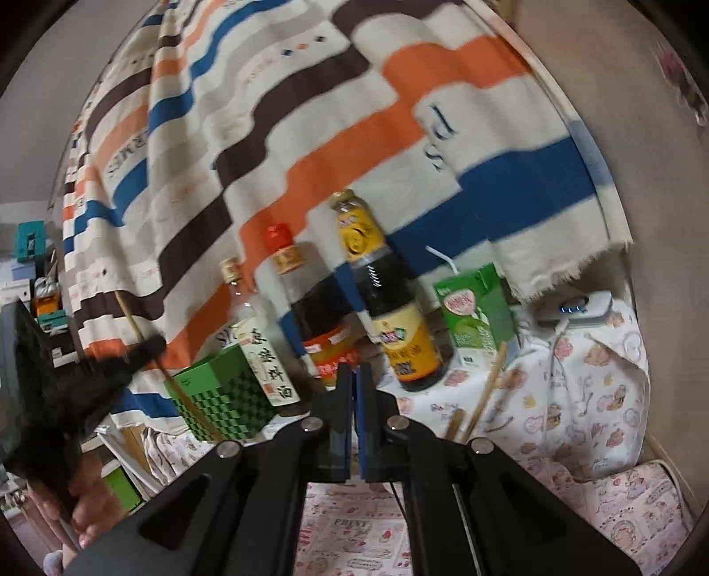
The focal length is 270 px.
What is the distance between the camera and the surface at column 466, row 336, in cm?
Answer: 27.5 centimetres
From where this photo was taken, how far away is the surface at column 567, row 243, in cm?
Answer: 17.0 centimetres
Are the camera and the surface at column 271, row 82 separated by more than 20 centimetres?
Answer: yes
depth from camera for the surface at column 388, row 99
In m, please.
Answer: 0.268 metres
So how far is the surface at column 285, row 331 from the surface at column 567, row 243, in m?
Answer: 0.363 metres
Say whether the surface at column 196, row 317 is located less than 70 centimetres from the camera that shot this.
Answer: yes
